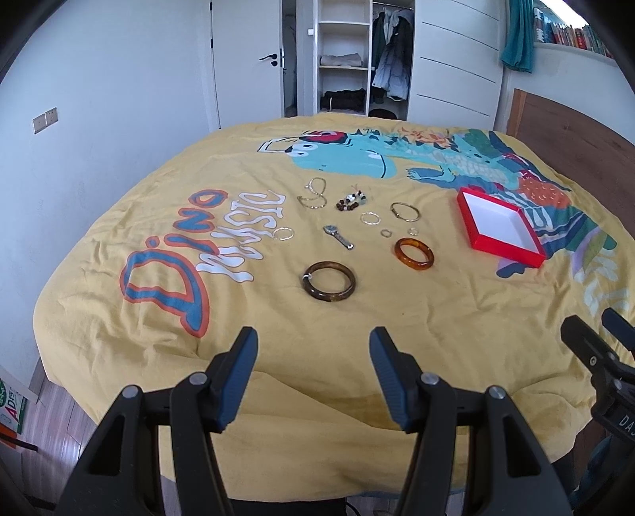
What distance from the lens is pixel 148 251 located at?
0.398m

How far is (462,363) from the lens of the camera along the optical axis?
0.257 metres

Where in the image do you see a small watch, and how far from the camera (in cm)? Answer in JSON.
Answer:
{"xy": [337, 237], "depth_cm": 43.8}

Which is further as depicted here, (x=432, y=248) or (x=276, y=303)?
(x=432, y=248)

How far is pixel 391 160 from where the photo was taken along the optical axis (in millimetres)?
712

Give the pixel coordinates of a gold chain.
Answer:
(313, 195)

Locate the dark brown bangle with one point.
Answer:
(329, 281)

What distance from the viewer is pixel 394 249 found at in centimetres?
41.3

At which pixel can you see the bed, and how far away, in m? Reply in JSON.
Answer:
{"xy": [456, 317], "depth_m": 0.309}

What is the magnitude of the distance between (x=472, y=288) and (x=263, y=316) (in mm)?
336

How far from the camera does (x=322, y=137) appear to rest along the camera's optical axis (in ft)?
2.844

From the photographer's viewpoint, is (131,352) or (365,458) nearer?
(365,458)

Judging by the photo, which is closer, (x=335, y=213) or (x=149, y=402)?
(x=149, y=402)

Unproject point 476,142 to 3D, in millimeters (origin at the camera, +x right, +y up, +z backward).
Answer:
(846, 657, -944)

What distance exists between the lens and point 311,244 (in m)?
0.420

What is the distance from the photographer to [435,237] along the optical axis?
1.462ft

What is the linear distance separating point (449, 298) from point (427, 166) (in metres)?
0.544

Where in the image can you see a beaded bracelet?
[350, 201]

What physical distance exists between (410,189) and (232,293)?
506 millimetres

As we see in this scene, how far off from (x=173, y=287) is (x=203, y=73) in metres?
2.497

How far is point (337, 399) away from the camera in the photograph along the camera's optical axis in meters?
0.235

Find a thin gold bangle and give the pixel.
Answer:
[404,211]

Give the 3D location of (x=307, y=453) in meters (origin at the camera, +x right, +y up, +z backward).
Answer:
(-0.005, -0.147, -0.153)
